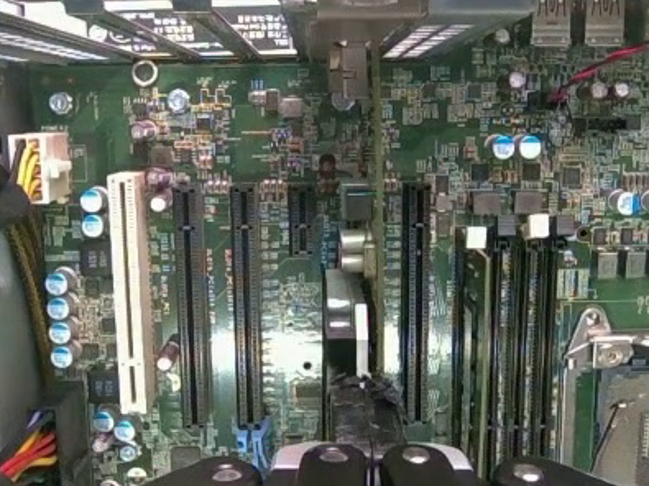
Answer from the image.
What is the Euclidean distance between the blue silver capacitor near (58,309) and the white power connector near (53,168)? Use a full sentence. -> The actual distance between the blue silver capacitor near (58,309) and the white power connector near (53,168) is close to 5.3 cm.
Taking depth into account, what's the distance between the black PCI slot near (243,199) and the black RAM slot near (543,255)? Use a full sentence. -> The straight-line distance between the black PCI slot near (243,199) and the black RAM slot near (543,255) is 10.9 cm.
